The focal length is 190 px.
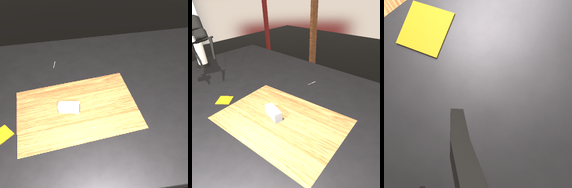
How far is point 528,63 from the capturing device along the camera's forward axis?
0.268 meters

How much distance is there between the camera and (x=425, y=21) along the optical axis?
0.280m

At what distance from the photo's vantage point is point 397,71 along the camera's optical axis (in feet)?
0.915

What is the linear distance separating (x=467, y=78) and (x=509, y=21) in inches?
3.84

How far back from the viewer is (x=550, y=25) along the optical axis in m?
0.270

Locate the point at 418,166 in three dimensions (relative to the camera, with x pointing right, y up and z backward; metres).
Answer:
(-0.085, -0.103, -0.264)

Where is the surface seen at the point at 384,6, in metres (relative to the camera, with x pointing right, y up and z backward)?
(-0.149, 0.140, -0.290)

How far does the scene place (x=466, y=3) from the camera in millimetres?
281

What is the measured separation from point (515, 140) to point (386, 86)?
20.1 centimetres

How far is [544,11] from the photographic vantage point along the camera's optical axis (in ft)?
0.895

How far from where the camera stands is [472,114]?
266mm

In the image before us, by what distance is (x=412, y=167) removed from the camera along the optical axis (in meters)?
0.264

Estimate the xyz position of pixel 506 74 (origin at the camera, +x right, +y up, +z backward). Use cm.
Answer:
(3.8, 2.6, -26.8)

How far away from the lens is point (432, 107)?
27.0cm
